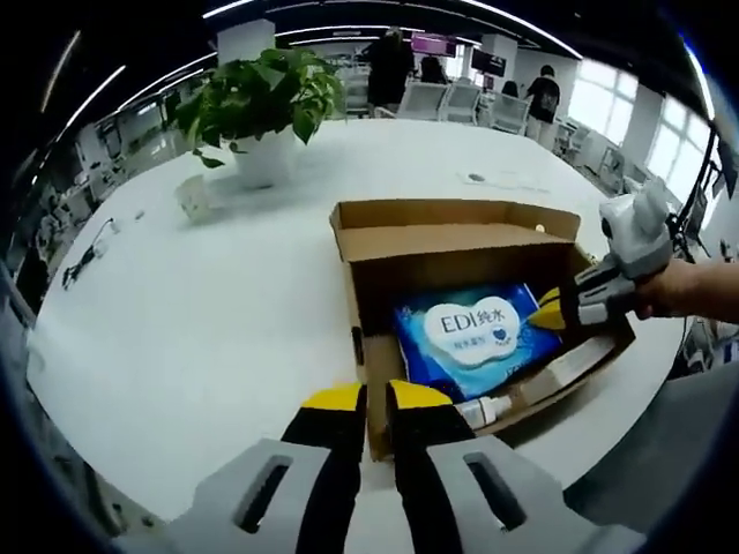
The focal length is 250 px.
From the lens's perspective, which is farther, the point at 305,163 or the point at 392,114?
the point at 392,114

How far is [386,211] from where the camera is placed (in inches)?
13.46

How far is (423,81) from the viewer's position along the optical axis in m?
2.03

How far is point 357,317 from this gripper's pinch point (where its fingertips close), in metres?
0.05

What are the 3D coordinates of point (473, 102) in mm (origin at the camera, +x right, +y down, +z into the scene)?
(1113, -1993, 2145)

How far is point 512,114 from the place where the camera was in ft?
7.79

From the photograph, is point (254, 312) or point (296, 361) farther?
point (254, 312)

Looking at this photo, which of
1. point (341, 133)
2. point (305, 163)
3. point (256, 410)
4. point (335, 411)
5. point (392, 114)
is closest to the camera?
point (335, 411)

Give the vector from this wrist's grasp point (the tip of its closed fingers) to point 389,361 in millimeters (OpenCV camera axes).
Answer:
(14, 37, 109)

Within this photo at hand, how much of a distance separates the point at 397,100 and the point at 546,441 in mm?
2963

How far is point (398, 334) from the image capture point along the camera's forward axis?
23.1cm

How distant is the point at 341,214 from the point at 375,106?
8.617ft

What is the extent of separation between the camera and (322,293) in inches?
11.44

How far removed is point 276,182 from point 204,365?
1.310 ft

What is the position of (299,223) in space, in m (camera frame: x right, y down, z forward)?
(-0.129, -0.084, 0.382)

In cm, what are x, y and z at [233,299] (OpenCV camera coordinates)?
(-18.9, 3.3, 27.9)

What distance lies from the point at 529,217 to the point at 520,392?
268 millimetres

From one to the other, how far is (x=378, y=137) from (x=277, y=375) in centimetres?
72.4

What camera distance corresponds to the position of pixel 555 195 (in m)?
0.52

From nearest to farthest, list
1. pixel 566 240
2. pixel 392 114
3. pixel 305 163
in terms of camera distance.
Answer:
1. pixel 566 240
2. pixel 305 163
3. pixel 392 114

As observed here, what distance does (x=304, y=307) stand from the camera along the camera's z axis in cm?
27.7

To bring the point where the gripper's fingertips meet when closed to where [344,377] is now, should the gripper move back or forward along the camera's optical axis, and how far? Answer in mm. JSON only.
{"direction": "forward", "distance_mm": 99}

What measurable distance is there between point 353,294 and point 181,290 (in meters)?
0.30

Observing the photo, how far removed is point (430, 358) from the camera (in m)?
0.20

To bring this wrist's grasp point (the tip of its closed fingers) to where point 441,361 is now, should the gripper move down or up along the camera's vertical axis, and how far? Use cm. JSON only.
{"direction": "down", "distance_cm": 2.8}

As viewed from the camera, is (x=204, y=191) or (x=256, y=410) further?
(x=204, y=191)

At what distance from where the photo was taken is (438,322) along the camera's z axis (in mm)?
230
